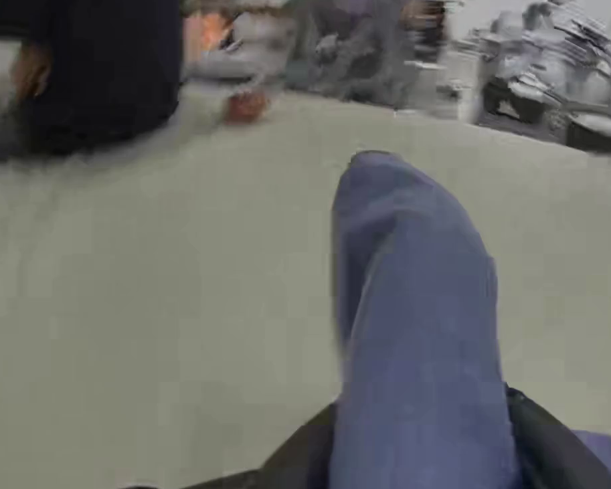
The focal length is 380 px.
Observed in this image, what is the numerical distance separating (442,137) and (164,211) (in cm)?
61.6

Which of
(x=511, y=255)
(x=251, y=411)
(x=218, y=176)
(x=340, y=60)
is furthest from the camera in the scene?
(x=340, y=60)

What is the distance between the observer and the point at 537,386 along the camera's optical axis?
0.246m

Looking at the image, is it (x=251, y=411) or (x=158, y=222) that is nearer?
(x=251, y=411)

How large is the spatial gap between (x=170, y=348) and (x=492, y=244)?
368mm

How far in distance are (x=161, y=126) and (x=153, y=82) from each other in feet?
0.358

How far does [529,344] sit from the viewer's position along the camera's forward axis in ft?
0.934

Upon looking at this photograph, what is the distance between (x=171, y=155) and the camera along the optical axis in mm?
645

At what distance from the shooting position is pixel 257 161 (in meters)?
0.628

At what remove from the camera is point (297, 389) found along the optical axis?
269 mm

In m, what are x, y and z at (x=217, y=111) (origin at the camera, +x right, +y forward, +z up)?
(-0.227, 0.894, 0.311)

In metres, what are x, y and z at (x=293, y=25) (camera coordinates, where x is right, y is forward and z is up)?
(-0.084, 1.152, 0.716)

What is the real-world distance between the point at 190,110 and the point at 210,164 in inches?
14.29

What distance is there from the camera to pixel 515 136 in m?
0.872

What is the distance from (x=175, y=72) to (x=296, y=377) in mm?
701

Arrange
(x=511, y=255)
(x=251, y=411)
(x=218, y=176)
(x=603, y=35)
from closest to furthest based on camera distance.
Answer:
1. (x=251, y=411)
2. (x=511, y=255)
3. (x=218, y=176)
4. (x=603, y=35)

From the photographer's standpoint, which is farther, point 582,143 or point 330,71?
point 582,143

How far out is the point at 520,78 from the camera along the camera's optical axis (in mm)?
2924

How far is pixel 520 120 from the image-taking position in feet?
9.309

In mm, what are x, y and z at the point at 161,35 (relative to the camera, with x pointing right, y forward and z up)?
(-308, 656, 382)

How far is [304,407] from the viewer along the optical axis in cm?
25.7

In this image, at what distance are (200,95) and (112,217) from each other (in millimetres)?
666

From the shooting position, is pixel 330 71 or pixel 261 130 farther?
pixel 330 71
